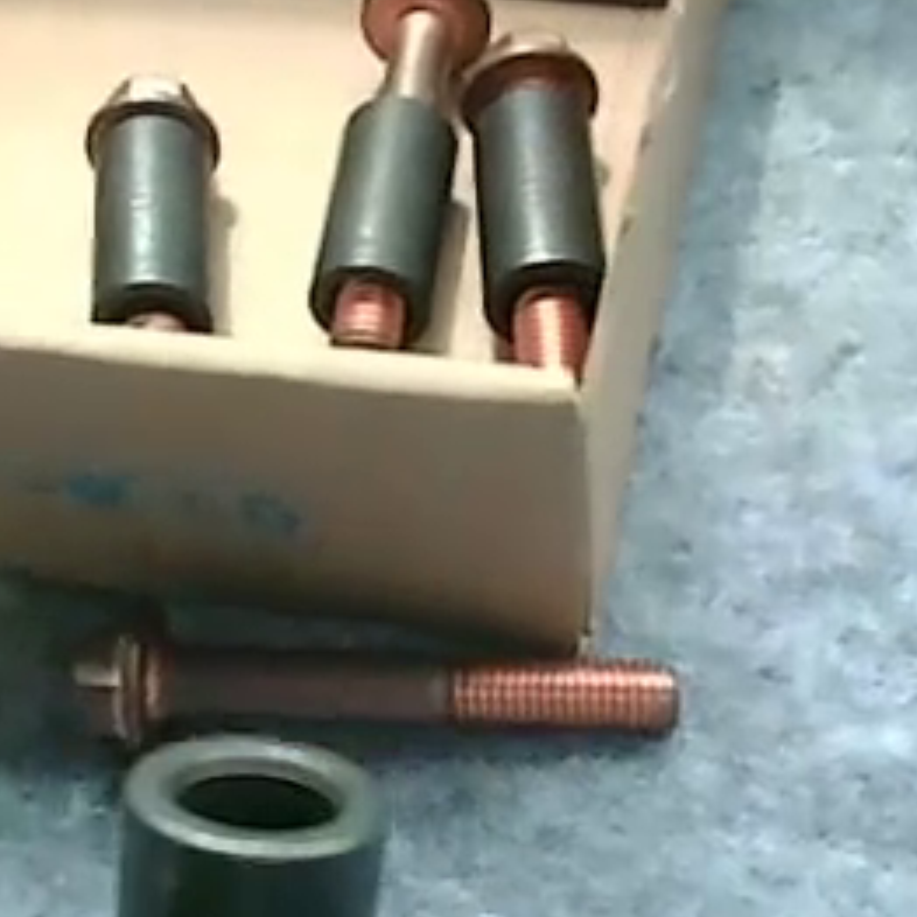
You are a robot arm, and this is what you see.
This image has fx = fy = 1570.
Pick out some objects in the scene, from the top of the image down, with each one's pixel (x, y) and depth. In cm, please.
copper flange bolt: [530, 103]; 22.8 cm
copper flange bolt: [131, 687]; 19.6 cm

